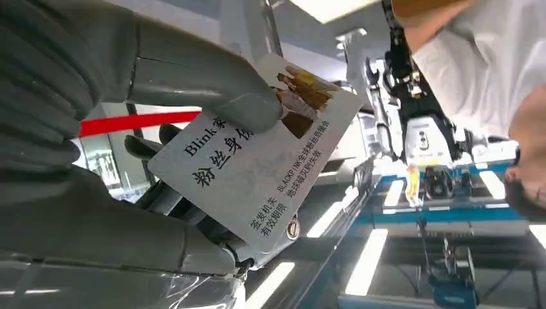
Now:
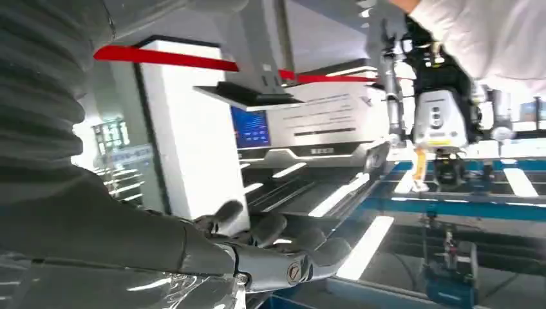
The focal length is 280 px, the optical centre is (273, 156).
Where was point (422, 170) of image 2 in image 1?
[415, 187]
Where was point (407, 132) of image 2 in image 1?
[397, 154]
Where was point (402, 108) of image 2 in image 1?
[390, 133]
